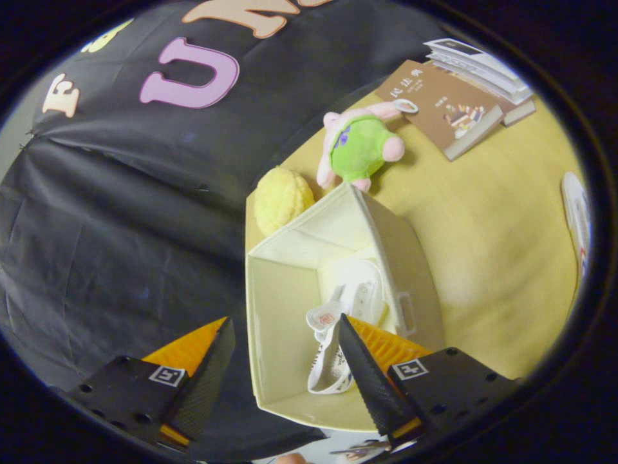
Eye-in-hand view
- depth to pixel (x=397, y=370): 6.6 centimetres
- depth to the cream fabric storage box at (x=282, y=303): 29.4 centimetres
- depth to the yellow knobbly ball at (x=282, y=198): 44.9 centimetres
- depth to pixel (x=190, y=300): 64.0 centimetres
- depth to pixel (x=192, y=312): 62.4 centimetres
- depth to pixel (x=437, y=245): 27.2 centimetres
